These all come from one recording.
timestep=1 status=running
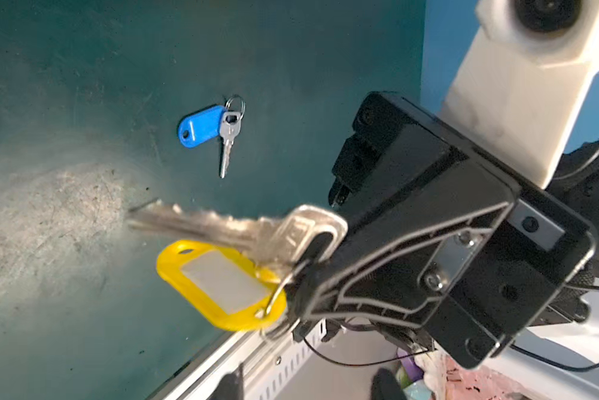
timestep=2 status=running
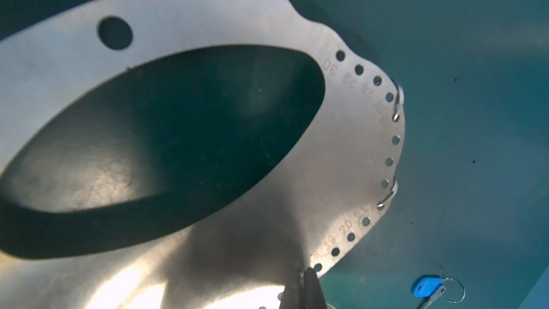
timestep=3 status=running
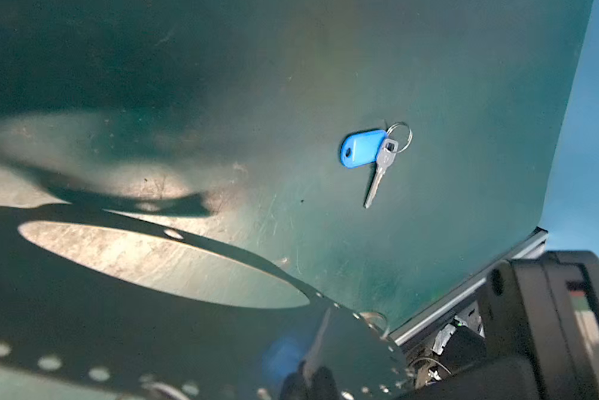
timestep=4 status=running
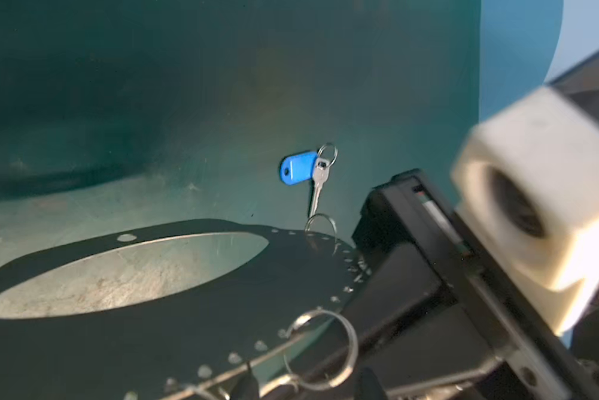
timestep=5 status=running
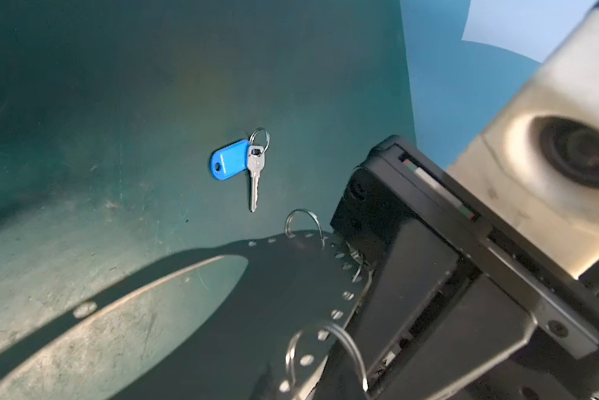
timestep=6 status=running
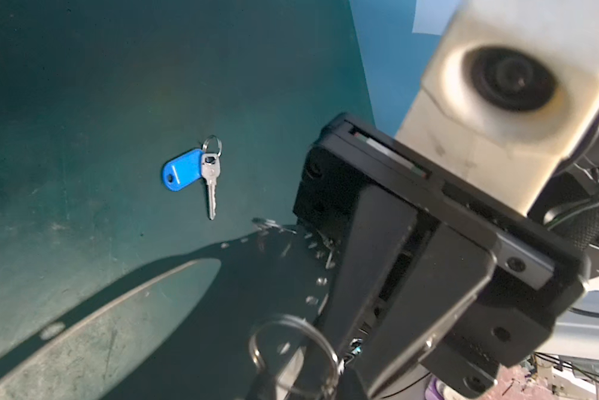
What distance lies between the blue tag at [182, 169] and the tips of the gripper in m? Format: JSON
{"answer_m": 0.250}
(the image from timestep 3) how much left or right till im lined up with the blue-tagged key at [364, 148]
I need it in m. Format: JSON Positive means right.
{"right_m": 0.045}
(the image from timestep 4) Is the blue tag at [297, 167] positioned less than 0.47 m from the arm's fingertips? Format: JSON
{"answer": true}
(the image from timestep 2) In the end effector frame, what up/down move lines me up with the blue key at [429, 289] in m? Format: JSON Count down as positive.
{"down_m": 0.138}
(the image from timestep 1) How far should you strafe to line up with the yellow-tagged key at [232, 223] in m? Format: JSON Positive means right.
{"right_m": -0.018}
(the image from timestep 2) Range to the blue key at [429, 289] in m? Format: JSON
{"answer_m": 0.238}
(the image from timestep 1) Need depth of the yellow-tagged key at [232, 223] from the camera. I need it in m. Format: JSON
{"answer_m": 0.105}
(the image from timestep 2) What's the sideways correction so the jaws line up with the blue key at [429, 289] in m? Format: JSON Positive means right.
{"right_m": 0.136}
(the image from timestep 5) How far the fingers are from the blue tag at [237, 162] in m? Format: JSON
{"answer_m": 0.244}
